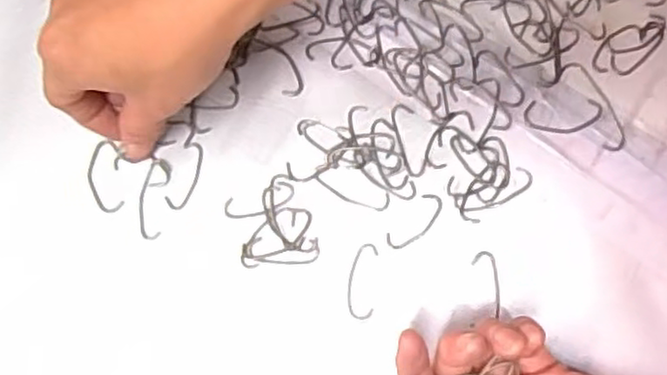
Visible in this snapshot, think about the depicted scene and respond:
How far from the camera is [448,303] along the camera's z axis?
1.087ft

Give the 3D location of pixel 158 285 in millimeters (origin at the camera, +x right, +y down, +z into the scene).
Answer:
(-86, 48, 339)

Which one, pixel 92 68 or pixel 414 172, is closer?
pixel 92 68

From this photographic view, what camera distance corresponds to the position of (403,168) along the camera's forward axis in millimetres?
343

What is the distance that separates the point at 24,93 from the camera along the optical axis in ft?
1.174

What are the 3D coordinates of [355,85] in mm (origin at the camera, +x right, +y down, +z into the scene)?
(11, -52, 352)

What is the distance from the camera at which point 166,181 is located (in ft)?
1.131

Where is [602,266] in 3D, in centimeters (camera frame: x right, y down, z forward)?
(13.1, 3.8, 33.4)

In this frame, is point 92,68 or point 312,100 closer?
point 92,68

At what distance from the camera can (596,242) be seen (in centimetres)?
33.6

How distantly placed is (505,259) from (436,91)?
3.59 inches

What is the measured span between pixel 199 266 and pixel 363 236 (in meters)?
0.082

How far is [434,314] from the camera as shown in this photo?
330 mm

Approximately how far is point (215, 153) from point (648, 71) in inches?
8.84

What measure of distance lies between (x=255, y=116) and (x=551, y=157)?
151mm

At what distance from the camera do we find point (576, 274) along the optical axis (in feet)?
1.094

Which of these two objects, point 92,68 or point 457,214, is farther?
point 457,214

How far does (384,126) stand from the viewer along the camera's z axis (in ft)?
1.144

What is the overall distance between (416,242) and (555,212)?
2.77 inches

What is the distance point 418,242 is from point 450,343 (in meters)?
0.060

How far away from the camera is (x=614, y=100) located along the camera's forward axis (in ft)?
1.143
